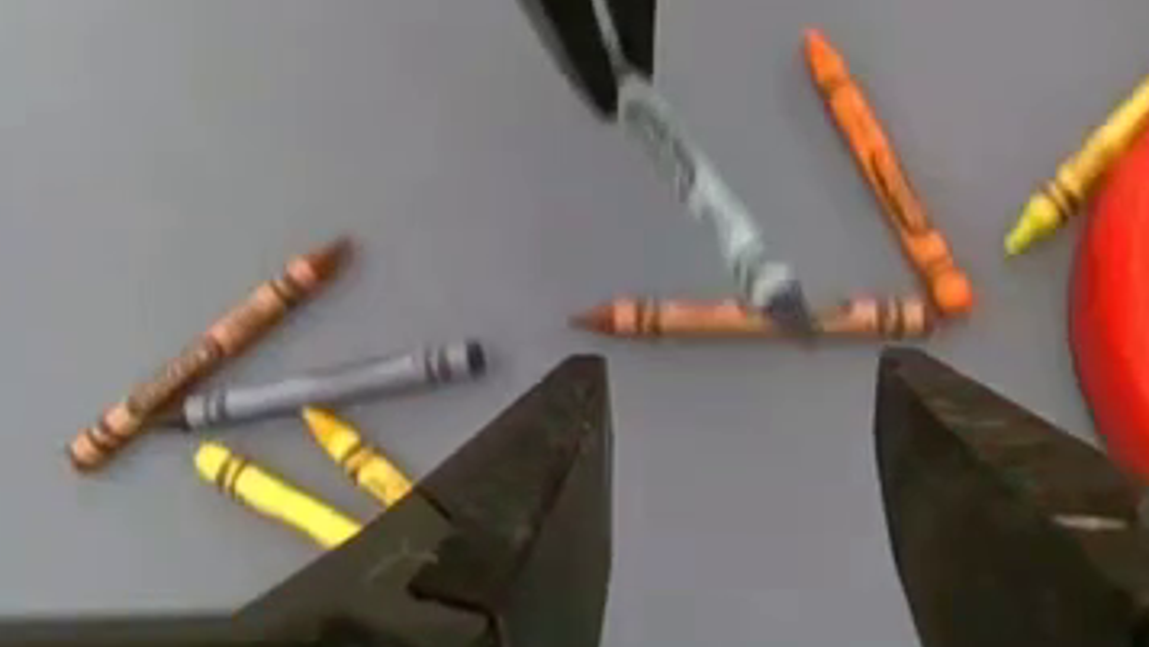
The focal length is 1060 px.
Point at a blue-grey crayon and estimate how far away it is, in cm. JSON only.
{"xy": [426, 368], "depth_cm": 27.2}
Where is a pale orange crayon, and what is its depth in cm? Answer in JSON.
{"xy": [925, 246], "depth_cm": 26.4}
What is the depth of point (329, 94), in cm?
32.0
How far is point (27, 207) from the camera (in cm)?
31.7
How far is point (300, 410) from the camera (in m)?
0.27
